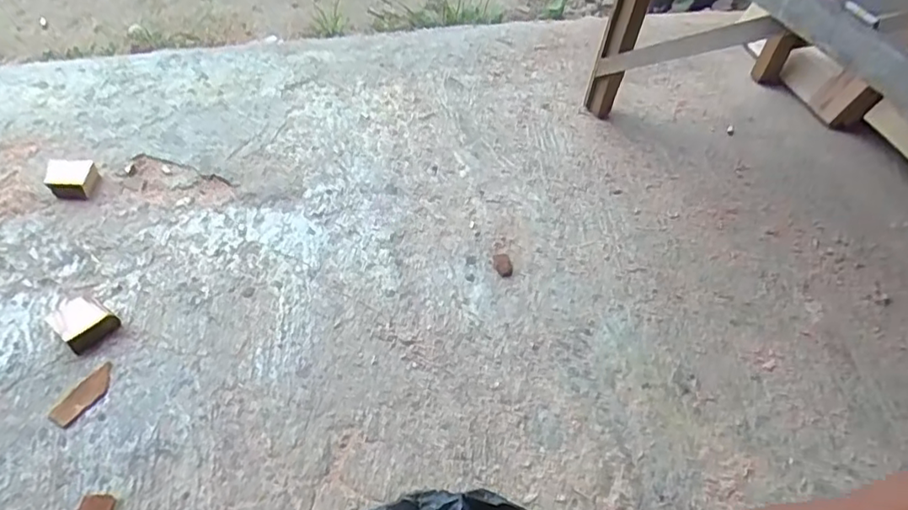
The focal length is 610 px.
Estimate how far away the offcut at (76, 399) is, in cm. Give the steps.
Endpoints: (49, 419), (111, 364)
Physical span: about 9.7 cm
Span in the image = sqrt((111 - 49)^2 + (419 - 364)^2) = 83 px
Distance = focal length * physical span / span in the image = 610 * 9.7 / 83 = 71.3 cm
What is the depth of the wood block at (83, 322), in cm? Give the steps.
Endpoints: (64, 301), (101, 340)
Physical span: about 6.7 cm
Span in the image = sqrt((101 - 64)^2 + (340 - 301)^2) = 54 px
Distance = focal length * physical span / span in the image = 610 * 6.7 / 54 = 75.7 cm
